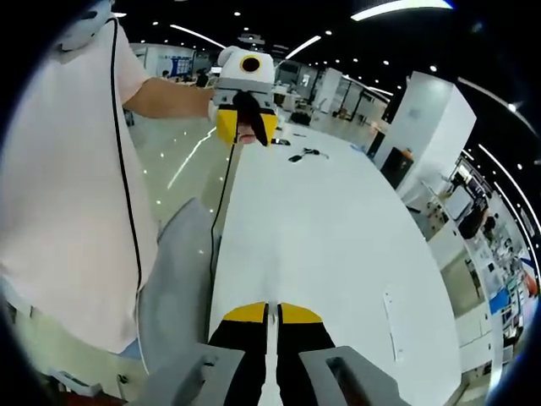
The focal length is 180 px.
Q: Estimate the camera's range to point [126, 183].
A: around 17.8 cm
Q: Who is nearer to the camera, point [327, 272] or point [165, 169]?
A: point [327, 272]
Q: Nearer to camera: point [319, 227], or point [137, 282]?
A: point [137, 282]
